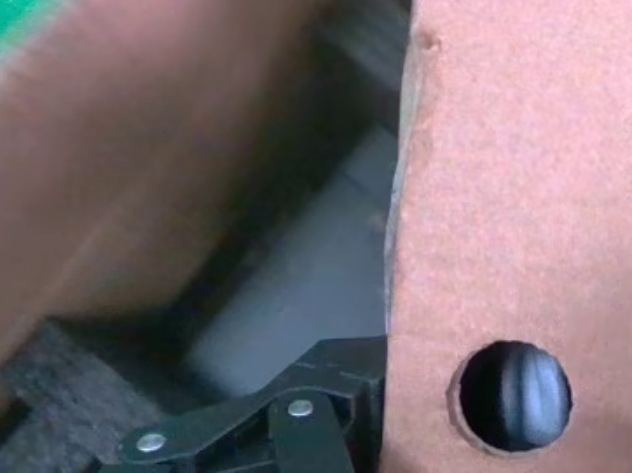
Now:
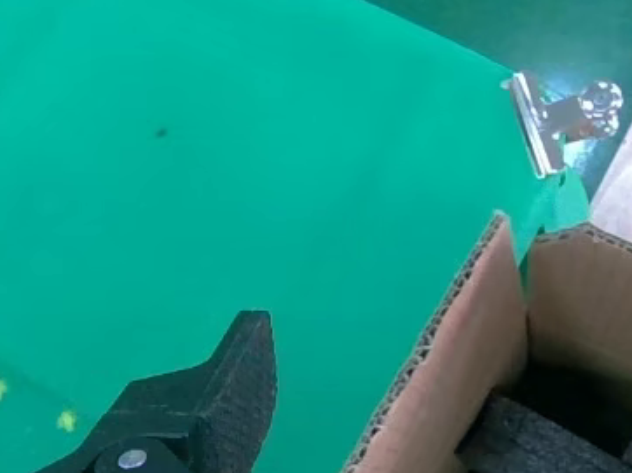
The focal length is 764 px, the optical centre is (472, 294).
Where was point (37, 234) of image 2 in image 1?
out of view
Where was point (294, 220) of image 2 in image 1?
out of view
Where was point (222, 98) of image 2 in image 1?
out of view
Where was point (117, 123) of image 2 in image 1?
out of view
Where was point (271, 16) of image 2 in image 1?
out of view
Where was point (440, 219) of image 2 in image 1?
out of view
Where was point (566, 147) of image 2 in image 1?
out of view
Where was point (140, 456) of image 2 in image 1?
on the gripper
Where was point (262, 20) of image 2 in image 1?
out of view
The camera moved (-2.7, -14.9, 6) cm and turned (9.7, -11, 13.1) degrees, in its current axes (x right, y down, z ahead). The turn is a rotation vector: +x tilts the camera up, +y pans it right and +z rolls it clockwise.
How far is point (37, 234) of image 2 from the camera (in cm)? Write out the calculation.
Same point in image 1: out of view, so can't triangulate
Estimated depth ≈ 51.5 cm
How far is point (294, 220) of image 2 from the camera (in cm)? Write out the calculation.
Same point in image 1: out of view, so can't triangulate
Estimated depth ≈ 49.8 cm
